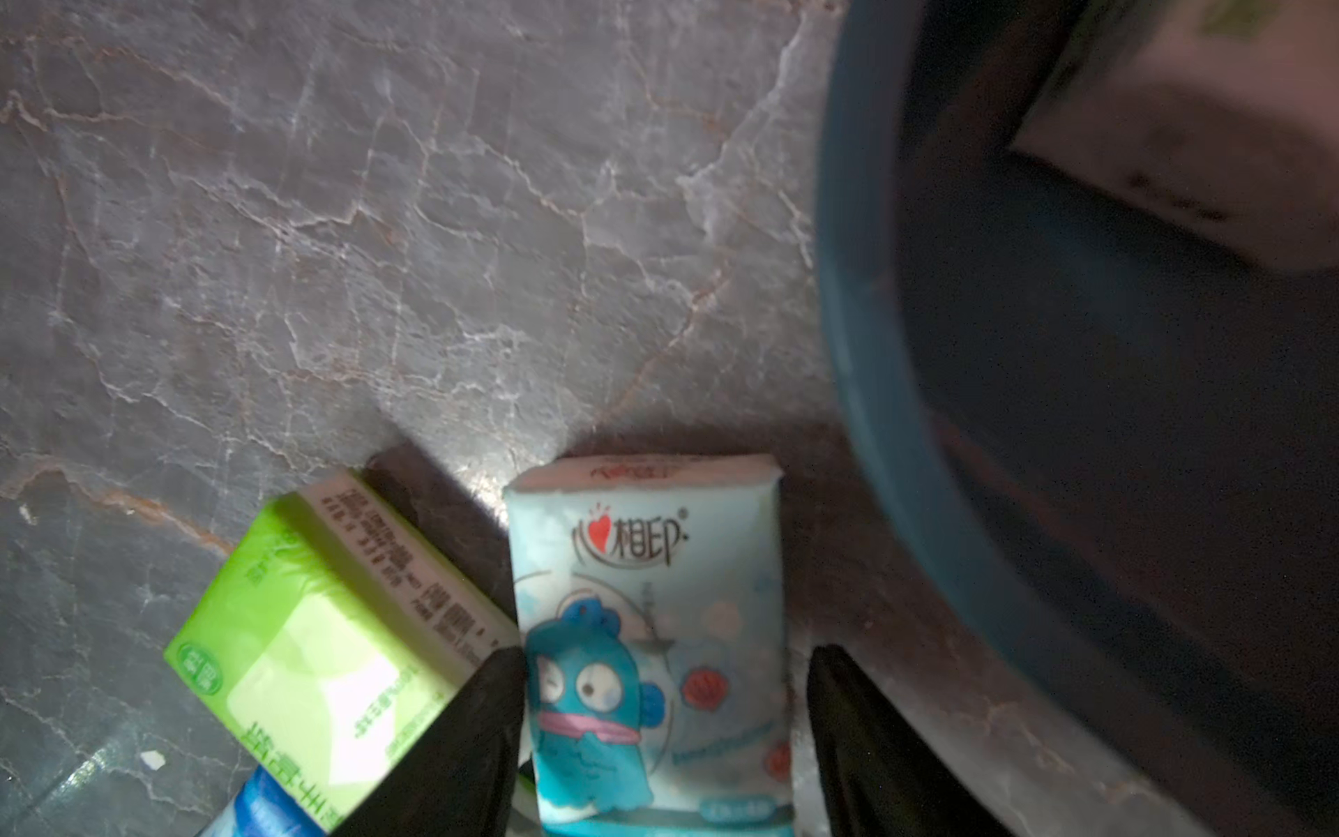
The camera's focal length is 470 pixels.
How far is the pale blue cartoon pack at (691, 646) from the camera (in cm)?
9.1
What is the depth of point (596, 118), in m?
0.105
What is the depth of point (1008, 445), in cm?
9.5
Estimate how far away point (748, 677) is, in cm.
8.6
